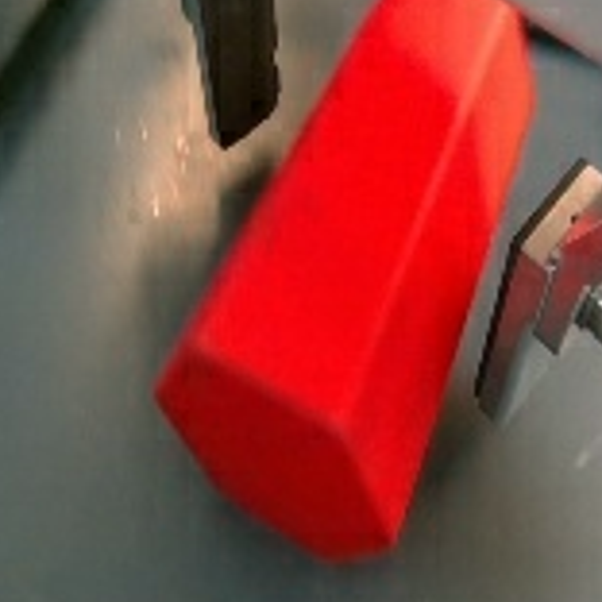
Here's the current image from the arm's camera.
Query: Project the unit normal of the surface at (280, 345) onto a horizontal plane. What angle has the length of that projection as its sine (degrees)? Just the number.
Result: 1
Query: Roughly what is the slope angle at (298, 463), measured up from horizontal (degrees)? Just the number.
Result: 89
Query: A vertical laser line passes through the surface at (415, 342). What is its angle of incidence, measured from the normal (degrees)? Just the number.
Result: 61
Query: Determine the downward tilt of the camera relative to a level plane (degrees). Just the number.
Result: 52
